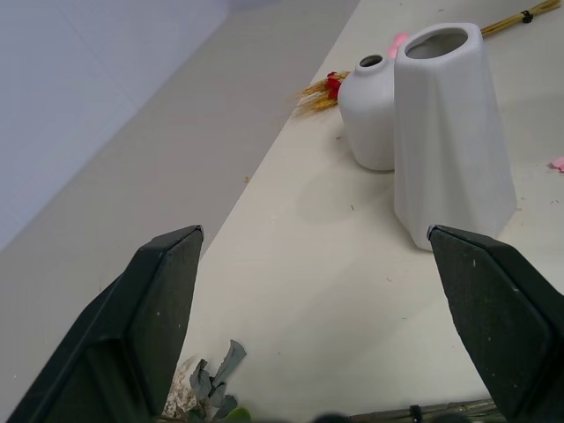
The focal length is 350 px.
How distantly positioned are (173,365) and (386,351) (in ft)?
0.612

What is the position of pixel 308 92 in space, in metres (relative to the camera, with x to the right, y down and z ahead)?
(0.035, -0.160, 0.459)

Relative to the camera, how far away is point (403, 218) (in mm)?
249

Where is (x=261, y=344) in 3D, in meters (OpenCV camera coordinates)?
(-0.016, 0.102, 0.269)

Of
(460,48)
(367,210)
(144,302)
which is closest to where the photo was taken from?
(144,302)

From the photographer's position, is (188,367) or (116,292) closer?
(116,292)

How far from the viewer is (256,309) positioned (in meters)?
0.291

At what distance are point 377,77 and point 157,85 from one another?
636mm

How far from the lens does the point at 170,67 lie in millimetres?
791

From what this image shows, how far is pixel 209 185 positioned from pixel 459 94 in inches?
12.82

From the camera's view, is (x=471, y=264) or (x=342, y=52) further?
(x=342, y=52)

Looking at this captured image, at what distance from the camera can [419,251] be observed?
264mm

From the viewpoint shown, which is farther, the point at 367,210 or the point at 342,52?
the point at 342,52

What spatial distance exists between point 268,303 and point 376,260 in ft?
0.314

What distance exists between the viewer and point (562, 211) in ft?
0.788

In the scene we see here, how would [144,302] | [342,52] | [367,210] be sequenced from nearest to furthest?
[144,302], [367,210], [342,52]

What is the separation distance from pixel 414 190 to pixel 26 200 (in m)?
0.628

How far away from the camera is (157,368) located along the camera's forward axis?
6.9 cm

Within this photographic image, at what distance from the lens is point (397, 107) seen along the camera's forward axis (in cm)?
19.0

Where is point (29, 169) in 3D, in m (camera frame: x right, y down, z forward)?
(-0.425, -0.073, 0.575)

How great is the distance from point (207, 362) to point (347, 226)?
0.163m

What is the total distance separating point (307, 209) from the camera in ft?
1.119

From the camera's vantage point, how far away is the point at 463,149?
0.185 meters
